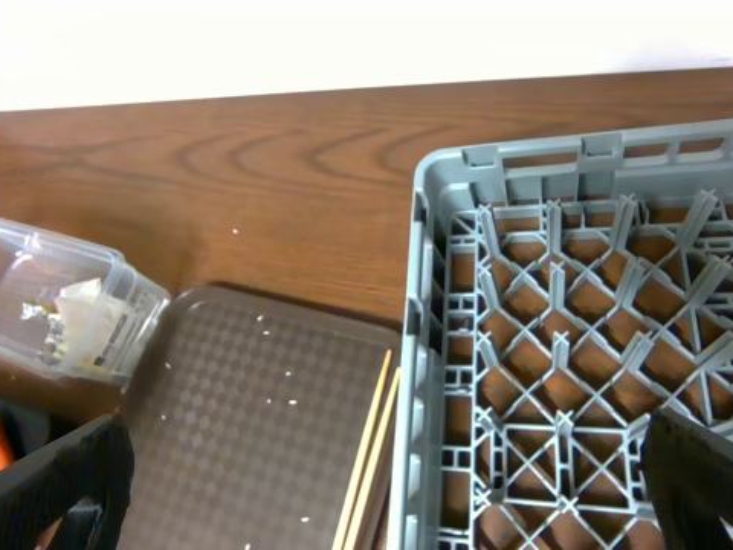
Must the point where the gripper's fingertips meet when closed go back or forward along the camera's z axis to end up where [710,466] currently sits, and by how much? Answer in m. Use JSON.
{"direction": "back", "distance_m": 0.026}

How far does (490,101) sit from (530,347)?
0.287 meters

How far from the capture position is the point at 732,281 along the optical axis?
38.2cm

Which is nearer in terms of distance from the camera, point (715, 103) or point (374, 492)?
point (374, 492)

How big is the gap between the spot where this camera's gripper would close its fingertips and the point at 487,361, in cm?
33.3

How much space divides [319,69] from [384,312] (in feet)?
1.057

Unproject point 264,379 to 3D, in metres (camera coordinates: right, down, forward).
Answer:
(-0.100, 0.104, 0.498)

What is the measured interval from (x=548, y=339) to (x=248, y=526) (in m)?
0.312

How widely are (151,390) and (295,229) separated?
0.230 meters

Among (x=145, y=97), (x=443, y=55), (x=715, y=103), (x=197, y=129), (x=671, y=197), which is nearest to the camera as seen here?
(x=671, y=197)

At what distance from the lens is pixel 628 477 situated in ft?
1.139

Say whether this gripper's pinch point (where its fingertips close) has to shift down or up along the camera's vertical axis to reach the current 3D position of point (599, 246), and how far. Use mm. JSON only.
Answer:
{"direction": "up", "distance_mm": 60}

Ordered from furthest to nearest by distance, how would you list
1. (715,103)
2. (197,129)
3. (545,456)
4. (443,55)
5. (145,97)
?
(145,97) → (197,129) → (443,55) → (715,103) → (545,456)

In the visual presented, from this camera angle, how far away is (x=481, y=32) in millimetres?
506

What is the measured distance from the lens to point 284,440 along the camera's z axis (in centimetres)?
46.6

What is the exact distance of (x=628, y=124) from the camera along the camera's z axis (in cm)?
48.2

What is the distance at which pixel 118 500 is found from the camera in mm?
89

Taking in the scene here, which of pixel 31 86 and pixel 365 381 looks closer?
pixel 365 381

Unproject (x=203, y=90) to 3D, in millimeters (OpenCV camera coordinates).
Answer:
(-227, -258, 702)

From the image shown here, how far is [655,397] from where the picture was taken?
0.373m

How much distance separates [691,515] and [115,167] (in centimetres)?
78.1

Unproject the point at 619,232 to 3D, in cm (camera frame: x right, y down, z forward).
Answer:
(21.6, -3.6, 41.2)

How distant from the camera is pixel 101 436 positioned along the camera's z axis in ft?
0.269

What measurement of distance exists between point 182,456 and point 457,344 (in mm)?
291

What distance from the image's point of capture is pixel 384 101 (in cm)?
59.9

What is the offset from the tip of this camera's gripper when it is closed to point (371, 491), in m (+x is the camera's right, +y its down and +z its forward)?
(0.001, 0.148, 0.325)

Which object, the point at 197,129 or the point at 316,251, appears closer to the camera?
the point at 316,251
